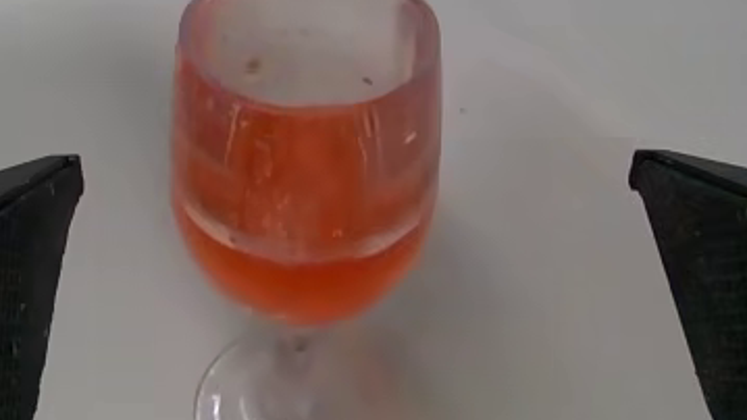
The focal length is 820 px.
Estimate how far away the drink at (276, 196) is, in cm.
19.9
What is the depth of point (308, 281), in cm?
19.2
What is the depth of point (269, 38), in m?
0.197
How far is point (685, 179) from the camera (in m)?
0.092
